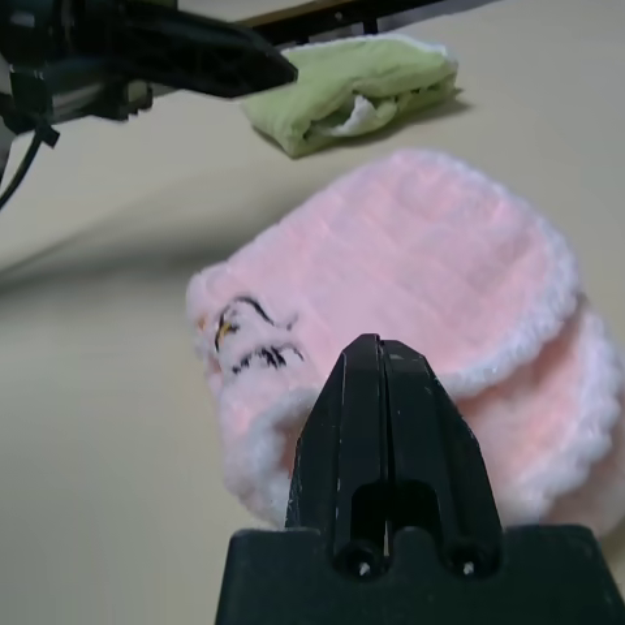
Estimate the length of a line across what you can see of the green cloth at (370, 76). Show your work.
True size ≈ 16.8 cm
Opposite edges: (249, 118), (444, 51)
Size in pixels = √((444 − 249)² + (118 − 51)²) = 206 px
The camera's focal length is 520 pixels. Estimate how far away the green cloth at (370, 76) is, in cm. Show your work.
Depth = focal length × true size ÷ size in pixels = 520 × 16.8 ÷ 206 = 42.4 cm
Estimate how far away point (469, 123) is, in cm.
40.4
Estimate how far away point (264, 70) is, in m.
0.227
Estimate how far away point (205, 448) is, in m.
0.192
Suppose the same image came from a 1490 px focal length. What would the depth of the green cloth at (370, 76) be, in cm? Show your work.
Depth = focal length × true size ÷ size in pixels = 1490 × 16.8 ÷ 206 = 121.5 cm
